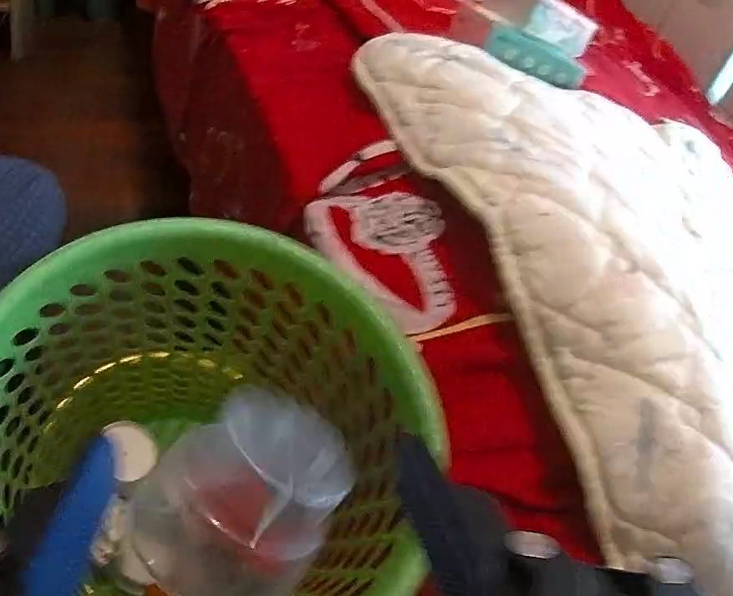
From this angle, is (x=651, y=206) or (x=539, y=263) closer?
(x=539, y=263)

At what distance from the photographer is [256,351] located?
38.3 cm

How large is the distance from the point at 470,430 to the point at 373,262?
0.133 m

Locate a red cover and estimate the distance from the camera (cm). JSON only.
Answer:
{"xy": [297, 44], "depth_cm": 51.2}

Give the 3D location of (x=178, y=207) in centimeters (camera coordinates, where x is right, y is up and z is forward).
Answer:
(-35.4, 17.5, 92.8)

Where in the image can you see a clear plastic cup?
(246, 513)

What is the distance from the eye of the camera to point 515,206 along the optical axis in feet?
1.044

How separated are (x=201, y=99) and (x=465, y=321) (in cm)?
48.6

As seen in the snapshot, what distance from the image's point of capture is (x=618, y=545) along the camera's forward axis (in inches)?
8.95

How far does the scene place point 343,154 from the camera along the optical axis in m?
0.407

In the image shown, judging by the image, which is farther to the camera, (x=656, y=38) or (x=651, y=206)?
(x=656, y=38)

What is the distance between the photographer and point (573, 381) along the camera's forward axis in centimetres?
27.1

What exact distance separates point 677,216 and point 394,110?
317 millimetres

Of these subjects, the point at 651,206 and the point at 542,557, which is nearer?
the point at 542,557

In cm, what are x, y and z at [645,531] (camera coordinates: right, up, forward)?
(15.2, -11.6, 22.1)

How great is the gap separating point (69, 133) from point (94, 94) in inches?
6.38

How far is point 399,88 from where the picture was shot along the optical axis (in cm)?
42.2

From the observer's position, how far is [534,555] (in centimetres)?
7.8

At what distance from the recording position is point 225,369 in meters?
0.413
